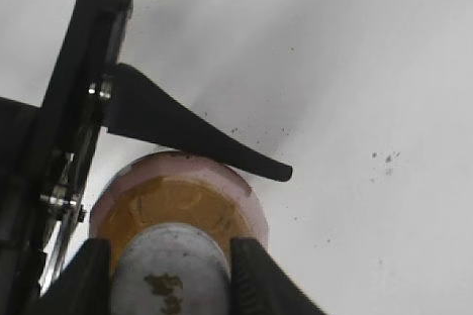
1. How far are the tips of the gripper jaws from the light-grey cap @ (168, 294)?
11 mm.
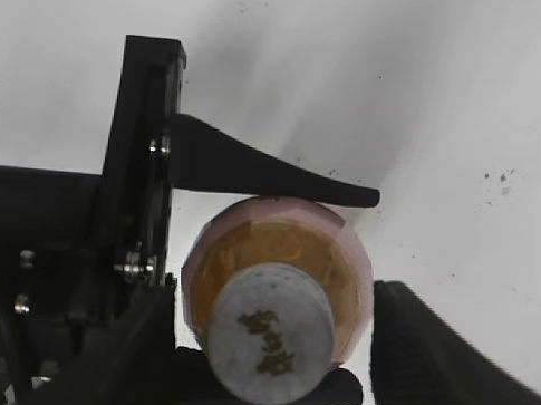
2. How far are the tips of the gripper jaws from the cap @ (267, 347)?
5 mm.
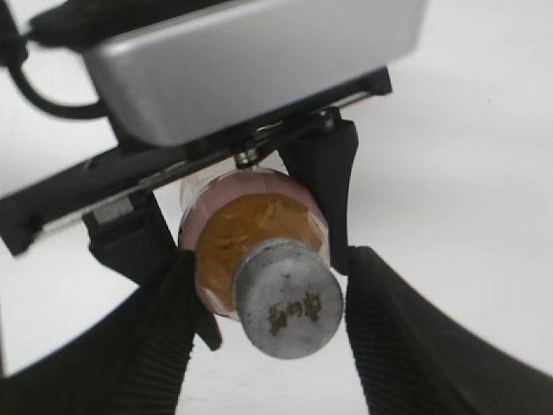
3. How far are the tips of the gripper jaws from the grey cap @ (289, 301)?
9 mm.
